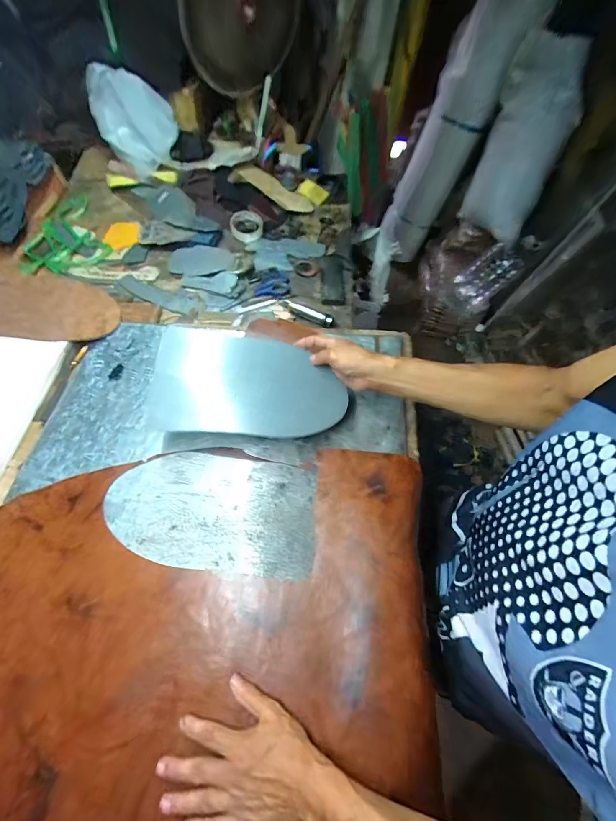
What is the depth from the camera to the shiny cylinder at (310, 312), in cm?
71.5
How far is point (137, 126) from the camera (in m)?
0.88
